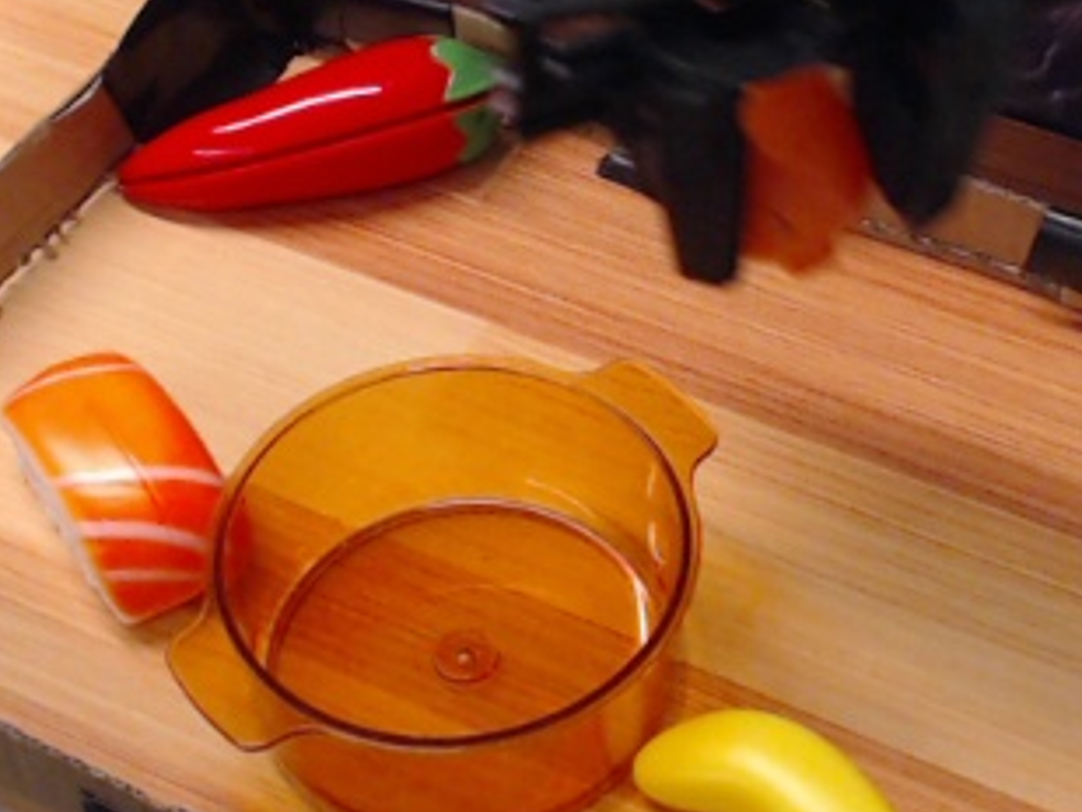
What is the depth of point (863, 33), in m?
0.34
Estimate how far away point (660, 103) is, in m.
0.32
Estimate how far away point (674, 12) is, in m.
0.32
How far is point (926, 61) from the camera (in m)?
0.34
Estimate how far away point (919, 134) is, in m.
0.35
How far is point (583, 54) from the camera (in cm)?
32.7
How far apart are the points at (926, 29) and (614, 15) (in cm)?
5.0
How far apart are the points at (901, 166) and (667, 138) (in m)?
0.06
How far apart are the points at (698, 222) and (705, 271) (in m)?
0.01
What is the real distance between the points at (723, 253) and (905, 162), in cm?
3.7
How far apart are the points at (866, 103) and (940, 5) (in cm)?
4.1
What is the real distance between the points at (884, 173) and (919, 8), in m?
0.04
